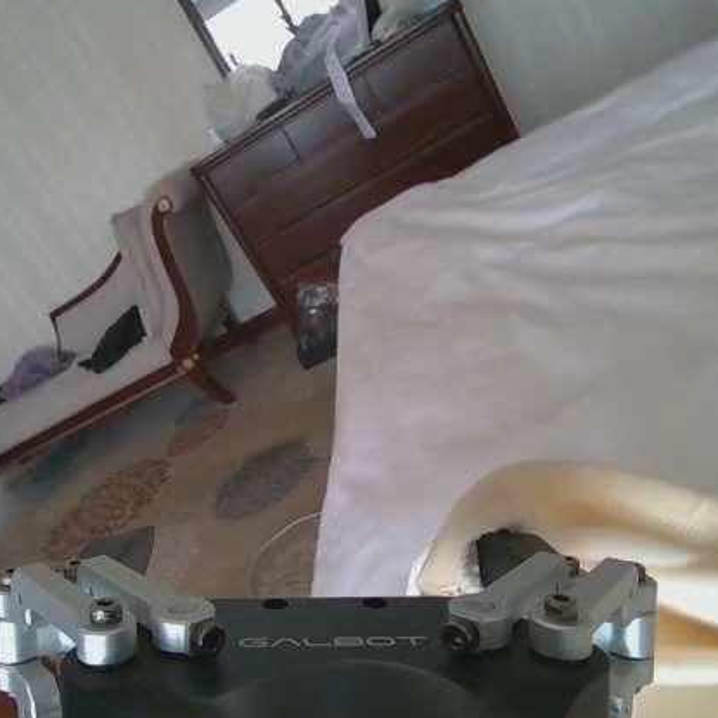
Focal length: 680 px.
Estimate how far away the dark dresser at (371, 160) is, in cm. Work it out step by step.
Physical span ≈ 114.3 cm
Edges: (243, 245), (493, 81)
Span in the image = √((493 − 243)² + (245 − 81)²) = 299 px
Depth = focal length × physical span / span in the image = 680 × 114.3 / 299 = 259.9 cm
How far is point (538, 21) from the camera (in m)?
2.828
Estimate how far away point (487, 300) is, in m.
0.736
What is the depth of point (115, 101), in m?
3.144
